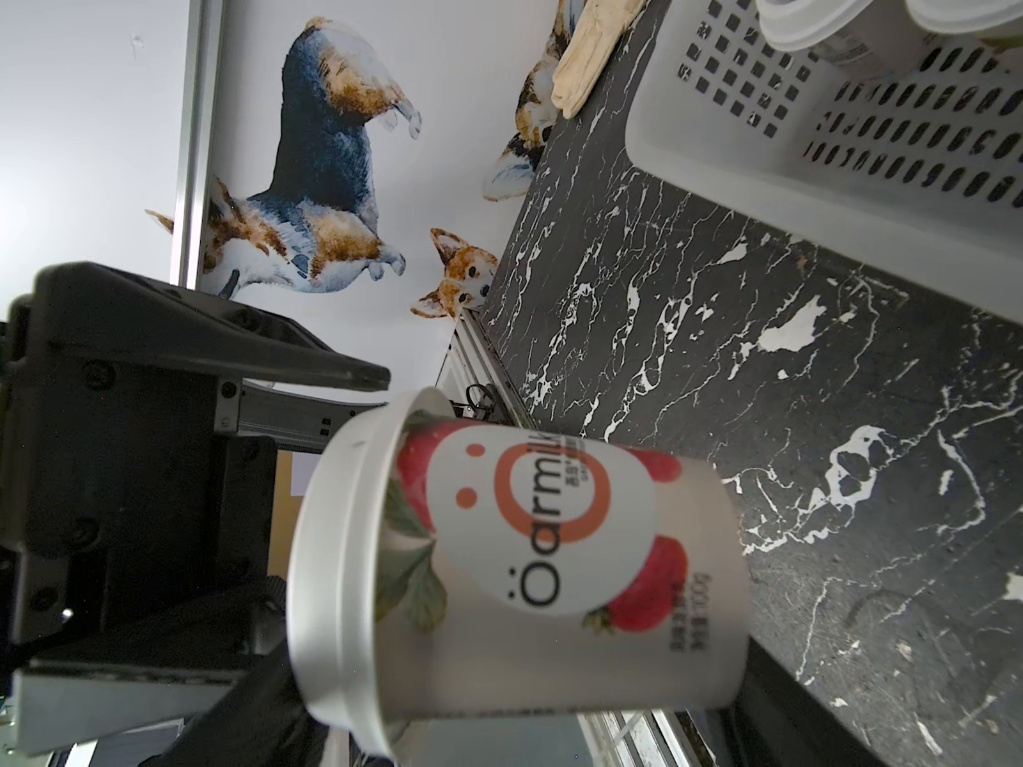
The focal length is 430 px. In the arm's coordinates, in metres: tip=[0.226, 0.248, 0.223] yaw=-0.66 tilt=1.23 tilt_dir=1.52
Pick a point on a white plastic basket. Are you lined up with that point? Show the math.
White plastic basket: pixel (969, 174)
Where the gripper would land if lowered vertically: (911, 615)
Gap right in the picture ≈ 0.078 m
Gap up in the picture ≈ 0.178 m
Picture right, in the arm's axes = (cos(yaw), sin(yaw)) = (cos(-0.66), sin(-0.66)) = (0.790, -0.613)
Picture up, in the arm's axes = (-sin(yaw), cos(yaw)) = (0.613, 0.790)
Move = gap right × picture right + gap up × picture up = 0.078 × (0.790, -0.613) + 0.178 × (0.613, 0.790) = (0.171, 0.093) m
Goal = tip + move = (0.226, 0.248) + (0.171, 0.093) = (0.397, 0.341) m
Distance to move = √(0.171² + 0.093²) = 0.195 m
Lined up (within 0.02 m)? 0.195 ≥ 0.02, so no
